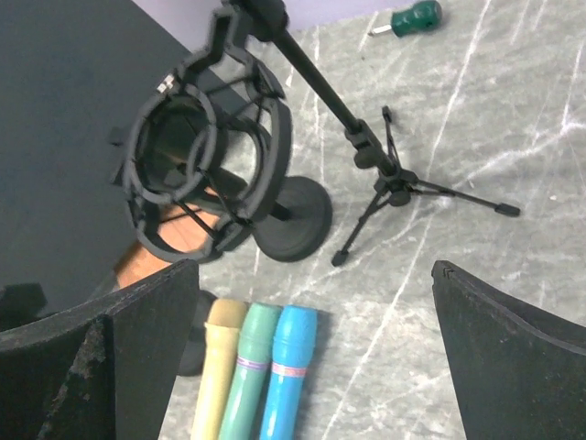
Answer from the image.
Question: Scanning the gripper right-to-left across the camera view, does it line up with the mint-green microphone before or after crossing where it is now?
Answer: after

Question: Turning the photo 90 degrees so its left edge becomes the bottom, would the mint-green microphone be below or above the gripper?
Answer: below

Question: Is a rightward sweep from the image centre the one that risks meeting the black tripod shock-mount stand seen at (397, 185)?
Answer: yes

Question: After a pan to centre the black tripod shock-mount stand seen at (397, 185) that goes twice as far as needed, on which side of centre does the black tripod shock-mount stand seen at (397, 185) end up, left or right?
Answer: left

